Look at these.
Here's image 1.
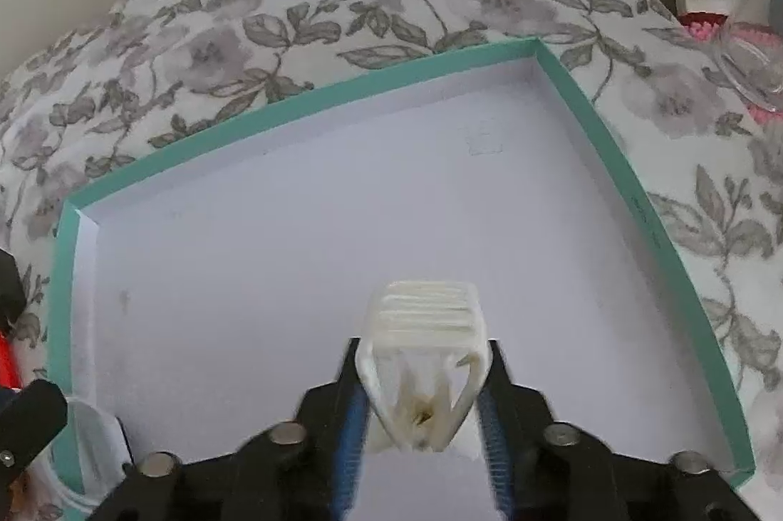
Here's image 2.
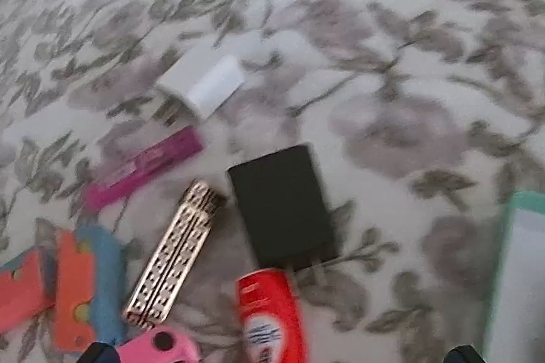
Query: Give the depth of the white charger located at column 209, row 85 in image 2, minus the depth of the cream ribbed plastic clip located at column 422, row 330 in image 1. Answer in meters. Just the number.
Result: 0.122
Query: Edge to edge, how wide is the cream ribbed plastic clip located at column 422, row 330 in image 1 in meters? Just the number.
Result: 0.029
